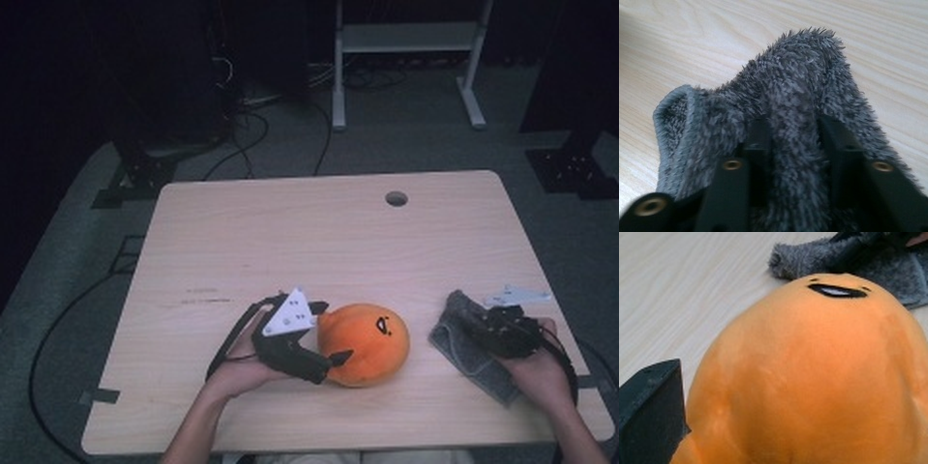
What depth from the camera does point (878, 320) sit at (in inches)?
3.89

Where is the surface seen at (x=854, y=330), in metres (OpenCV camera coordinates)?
(0.023, -0.005, 0.092)

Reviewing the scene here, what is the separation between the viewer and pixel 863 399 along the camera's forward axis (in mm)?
87

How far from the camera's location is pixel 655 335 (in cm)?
29.6

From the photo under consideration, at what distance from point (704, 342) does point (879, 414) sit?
0.711ft

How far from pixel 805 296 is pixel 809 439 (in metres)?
0.043

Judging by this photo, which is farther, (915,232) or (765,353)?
(915,232)

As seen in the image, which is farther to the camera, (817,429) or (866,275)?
(866,275)

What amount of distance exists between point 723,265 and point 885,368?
12.12 inches

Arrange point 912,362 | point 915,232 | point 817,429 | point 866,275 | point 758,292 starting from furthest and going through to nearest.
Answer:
point 758,292 > point 866,275 > point 915,232 > point 912,362 > point 817,429

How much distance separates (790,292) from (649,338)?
0.217m

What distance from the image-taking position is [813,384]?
0.087m

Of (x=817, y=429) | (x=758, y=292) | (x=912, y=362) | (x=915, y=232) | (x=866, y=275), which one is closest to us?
(x=817, y=429)

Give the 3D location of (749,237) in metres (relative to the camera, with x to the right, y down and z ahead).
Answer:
(-0.031, -0.140, 0.412)

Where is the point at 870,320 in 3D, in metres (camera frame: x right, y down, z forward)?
(0.030, -0.008, 0.097)

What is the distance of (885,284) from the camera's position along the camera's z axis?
29.9cm

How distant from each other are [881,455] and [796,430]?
0.082 ft

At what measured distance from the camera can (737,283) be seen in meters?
0.343

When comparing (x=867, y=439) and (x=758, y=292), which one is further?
(x=758, y=292)

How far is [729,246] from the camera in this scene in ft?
1.315

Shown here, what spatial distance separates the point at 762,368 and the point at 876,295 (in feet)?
0.170

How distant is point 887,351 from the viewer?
0.094 meters

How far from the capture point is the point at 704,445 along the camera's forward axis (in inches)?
3.86
